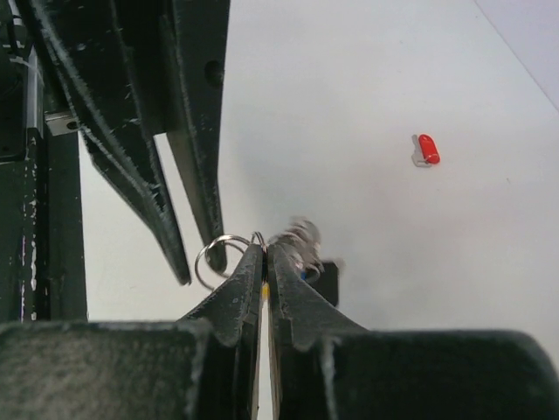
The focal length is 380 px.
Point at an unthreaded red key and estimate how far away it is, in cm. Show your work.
Position in the image: (427, 144)
Edge pixels: (422, 133), (434, 164)
Apparent span = √((434 - 422)² + (164 - 133)²) = 33 px
Actual span ≈ 4.5 cm
Depth = focal length × actual span / apparent span = 380 × 4.5 / 33 = 51.8 cm
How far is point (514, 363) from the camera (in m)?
0.032
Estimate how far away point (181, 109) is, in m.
0.138
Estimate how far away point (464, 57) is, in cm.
61.0
